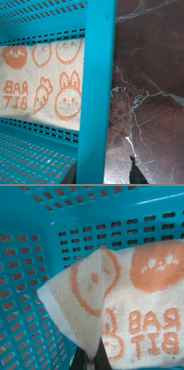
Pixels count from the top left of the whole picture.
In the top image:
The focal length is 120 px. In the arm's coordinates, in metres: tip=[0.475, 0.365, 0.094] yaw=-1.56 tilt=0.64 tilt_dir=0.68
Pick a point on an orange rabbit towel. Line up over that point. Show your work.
Orange rabbit towel: at (23, 81)
Where the gripper would land: (101, 170)
Offset right in the picture ≈ -0.172 m
Offset up in the picture ≈ 0.084 m
Picture right, in the arm's axes = (cos(yaw), sin(yaw)) = (cos(-1.56), sin(-1.56)) = (0.011, -1.000)
Picture up, in the arm's axes = (-sin(yaw), cos(yaw)) = (1.000, 0.011)
Move = offset right × picture right + offset up × picture up = -0.172 × (0.011, -1.000) + 0.084 × (1.000, 0.011) = (0.082, 0.173) m
New position = tip + move = (0.475, 0.365) + (0.082, 0.173) = (0.557, 0.538) m
Length of the move = √(0.082² + 0.173²) = 0.191 m
Lined up already (within 0.02 m)? 0.191 ≥ 0.02, so no
